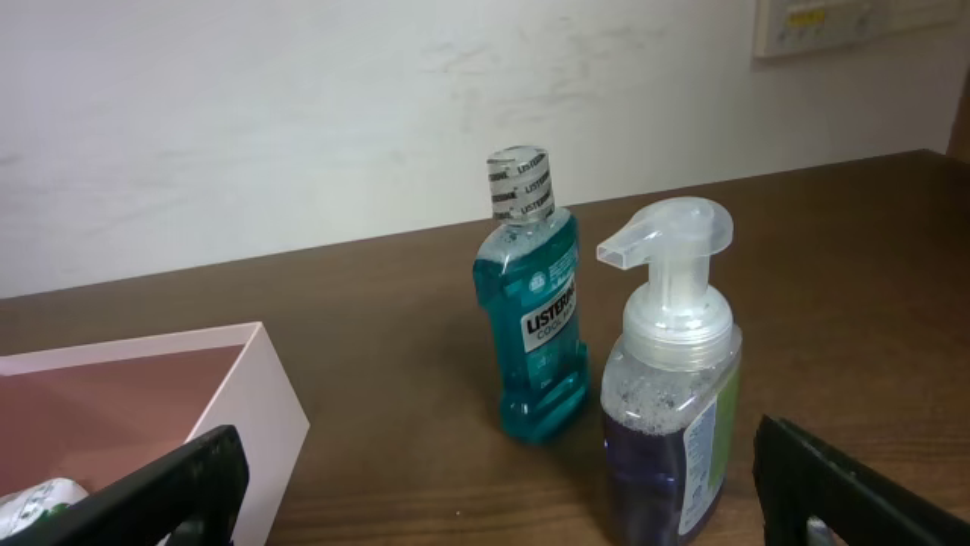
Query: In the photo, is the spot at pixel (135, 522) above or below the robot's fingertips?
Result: below
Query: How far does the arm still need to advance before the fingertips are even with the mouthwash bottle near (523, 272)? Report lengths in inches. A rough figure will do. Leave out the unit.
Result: 6
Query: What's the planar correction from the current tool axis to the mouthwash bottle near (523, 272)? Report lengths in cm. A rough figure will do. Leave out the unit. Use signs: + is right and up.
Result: [+2, -3]
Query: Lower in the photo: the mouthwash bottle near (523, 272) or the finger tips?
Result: the finger tips
